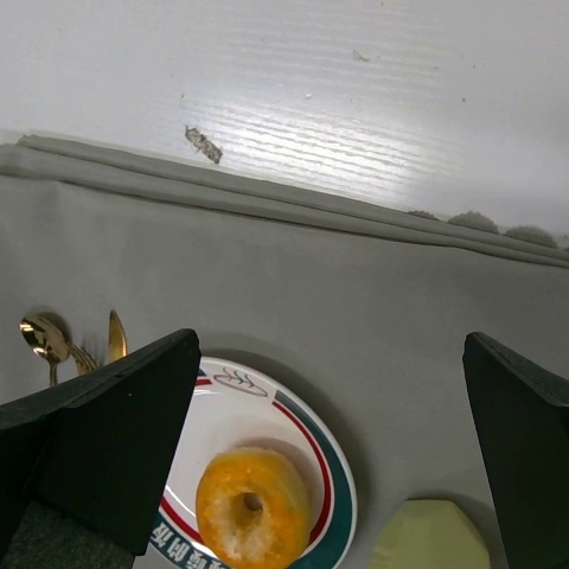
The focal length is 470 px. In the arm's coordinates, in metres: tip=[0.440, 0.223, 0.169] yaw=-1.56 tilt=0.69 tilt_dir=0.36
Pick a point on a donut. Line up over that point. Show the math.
Donut: pixel (254, 509)
Going straight down, the gripper lands at: (401, 265)
Error right in the image ≈ -0.100 m
Error up in the image ≈ -0.180 m
Image right, in the arm's axes = (cos(yaw), sin(yaw)) = (cos(-1.56), sin(-1.56)) = (0.011, -1.000)
Image up, in the arm's axes = (-sin(yaw), cos(yaw)) = (1.000, 0.011)
Move = error right · image right + error up · image up = -0.100 · (0.011, -1.000) + (-0.180) · (1.000, 0.011) = (-0.181, 0.098) m
Target = tip + move = (0.440, 0.223) + (-0.181, 0.098) = (0.259, 0.321) m
Length of the move = √((-0.181)² + 0.098²) = 0.206 m
Already lined up (within 0.02 m)? 0.206 ≥ 0.02, so no
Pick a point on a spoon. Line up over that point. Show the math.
Spoon: pixel (45, 338)
Going straight down, the gripper lands at: (401, 265)
Error right in the image ≈ -0.279 m
Error up in the image ≈ -0.072 m
Image right, in the arm's axes = (cos(yaw), sin(yaw)) = (cos(-1.56), sin(-1.56)) = (0.011, -1.000)
Image up, in the arm's axes = (-sin(yaw), cos(yaw)) = (1.000, 0.011)
Move = error right · image right + error up · image up = -0.279 · (0.011, -1.000) + (-0.072) · (1.000, 0.011) = (-0.075, 0.278) m
Target = tip + move = (0.440, 0.223) + (-0.075, 0.278) = (0.365, 0.501) m
Length of the move = √((-0.075)² + 0.278²) = 0.288 m
Already lined up (within 0.02 m)? 0.288 ≥ 0.02, so no
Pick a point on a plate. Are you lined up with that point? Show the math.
Plate: pixel (240, 408)
Going straight down, the gripper lands at: (401, 265)
Error right in the image ≈ -0.117 m
Error up in the image ≈ -0.113 m
Image right, in the arm's axes = (cos(yaw), sin(yaw)) = (cos(-1.56), sin(-1.56)) = (0.011, -1.000)
Image up, in the arm's axes = (-sin(yaw), cos(yaw)) = (1.000, 0.011)
Move = error right · image right + error up · image up = -0.117 · (0.011, -1.000) + (-0.113) · (1.000, 0.011) = (-0.114, 0.116) m
Target = tip + move = (0.440, 0.223) + (-0.114, 0.116) = (0.326, 0.339) m
Length of the move = √((-0.114)² + 0.116²) = 0.163 m
Lined up (within 0.02 m)? 0.163 ≥ 0.02, so no
